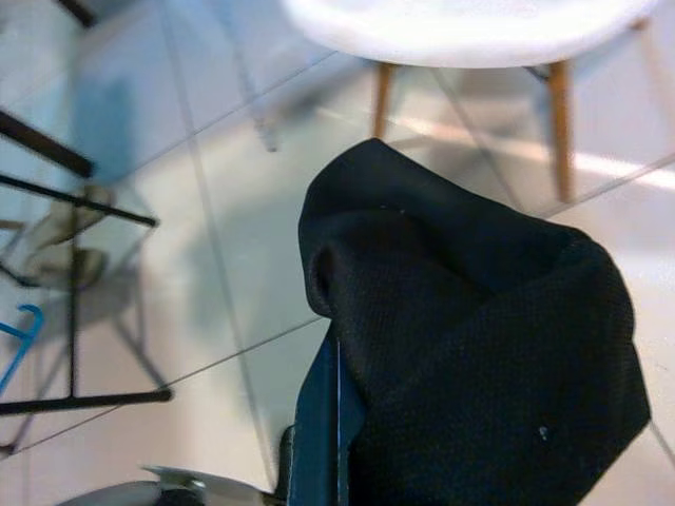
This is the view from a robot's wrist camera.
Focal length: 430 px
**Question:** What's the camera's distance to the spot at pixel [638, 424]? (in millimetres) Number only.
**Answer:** 78

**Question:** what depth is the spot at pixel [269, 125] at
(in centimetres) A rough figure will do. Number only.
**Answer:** 104

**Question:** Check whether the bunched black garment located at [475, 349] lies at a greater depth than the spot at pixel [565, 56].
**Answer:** no

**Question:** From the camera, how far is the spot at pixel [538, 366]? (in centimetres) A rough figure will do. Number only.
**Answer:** 7

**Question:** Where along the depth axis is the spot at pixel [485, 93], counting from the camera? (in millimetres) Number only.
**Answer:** 881

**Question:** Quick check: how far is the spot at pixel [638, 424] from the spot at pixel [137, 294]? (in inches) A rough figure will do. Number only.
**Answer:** 43

